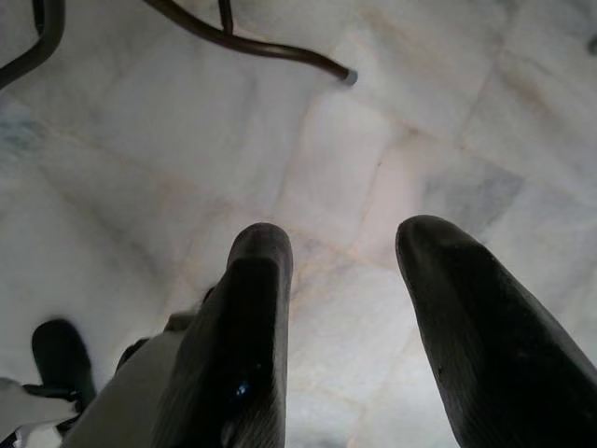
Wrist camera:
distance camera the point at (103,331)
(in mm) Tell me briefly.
Roughly 622 mm from the viewpoint.

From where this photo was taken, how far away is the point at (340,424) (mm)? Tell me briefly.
Looks like 642 mm.

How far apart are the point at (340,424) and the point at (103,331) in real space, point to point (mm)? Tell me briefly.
Somewhere around 431 mm.

